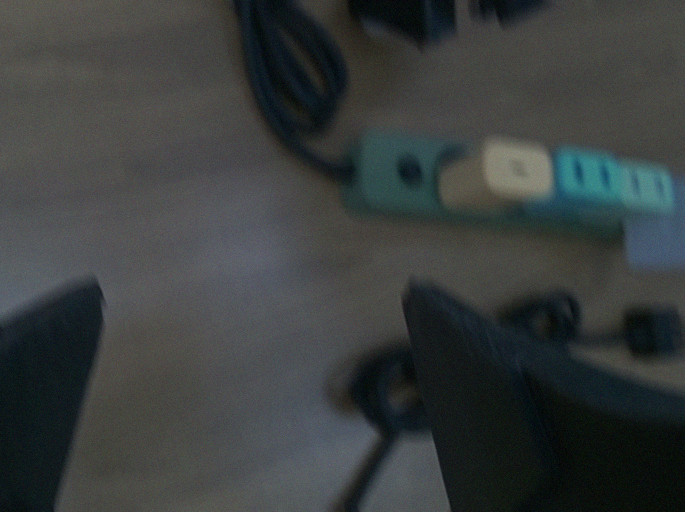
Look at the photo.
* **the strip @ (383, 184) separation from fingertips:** 18.4 cm
